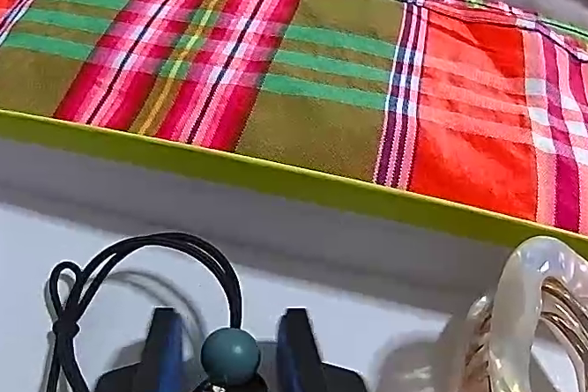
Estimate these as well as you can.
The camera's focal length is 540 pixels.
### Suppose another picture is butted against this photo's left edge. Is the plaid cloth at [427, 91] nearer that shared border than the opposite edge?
no

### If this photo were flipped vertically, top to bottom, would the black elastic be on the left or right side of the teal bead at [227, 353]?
left

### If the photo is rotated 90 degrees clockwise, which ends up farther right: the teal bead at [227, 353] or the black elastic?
the black elastic

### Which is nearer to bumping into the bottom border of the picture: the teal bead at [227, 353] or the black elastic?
the teal bead

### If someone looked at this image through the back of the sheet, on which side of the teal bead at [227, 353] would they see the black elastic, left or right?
right

